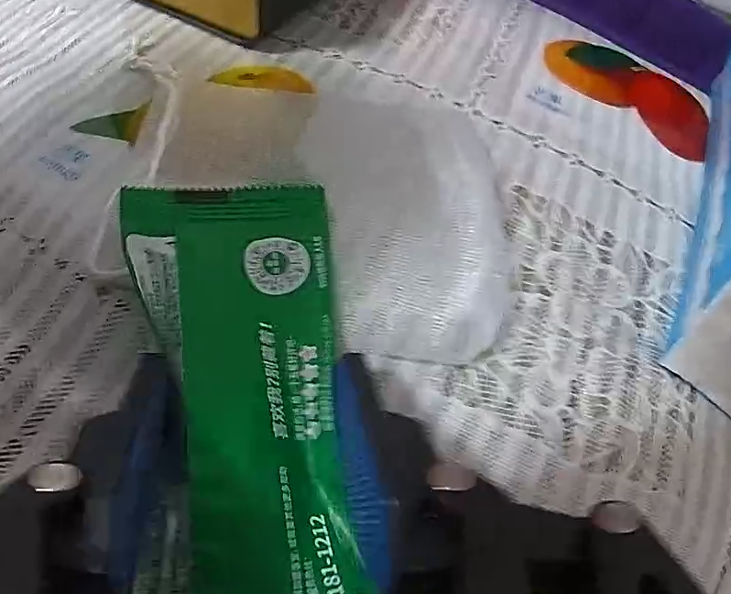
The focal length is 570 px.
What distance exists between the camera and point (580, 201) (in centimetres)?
17.4

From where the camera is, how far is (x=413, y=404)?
0.131 m

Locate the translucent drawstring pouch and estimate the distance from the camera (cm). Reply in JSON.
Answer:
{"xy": [332, 191], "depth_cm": 16.0}

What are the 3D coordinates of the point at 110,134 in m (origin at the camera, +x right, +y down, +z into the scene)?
(-0.079, -0.051, 0.159)

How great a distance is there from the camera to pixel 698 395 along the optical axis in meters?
0.143

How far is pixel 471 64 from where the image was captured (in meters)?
0.202

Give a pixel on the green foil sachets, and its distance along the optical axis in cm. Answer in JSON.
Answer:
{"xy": [249, 337], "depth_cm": 12.5}

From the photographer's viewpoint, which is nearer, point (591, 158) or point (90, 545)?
point (90, 545)

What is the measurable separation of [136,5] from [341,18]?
0.087 meters

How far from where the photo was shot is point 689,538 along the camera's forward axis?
121mm

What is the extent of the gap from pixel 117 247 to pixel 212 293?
0.035 m

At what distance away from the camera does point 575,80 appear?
20.8 cm

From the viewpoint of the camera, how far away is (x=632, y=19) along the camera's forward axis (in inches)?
8.51

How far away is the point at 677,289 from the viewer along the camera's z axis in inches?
6.38

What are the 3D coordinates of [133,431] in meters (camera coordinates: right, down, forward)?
(-0.038, 0.023, 0.087)

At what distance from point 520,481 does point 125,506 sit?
89 mm

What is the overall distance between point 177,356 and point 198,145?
7.3 cm

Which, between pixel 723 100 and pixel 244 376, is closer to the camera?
pixel 244 376

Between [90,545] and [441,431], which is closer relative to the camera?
[90,545]
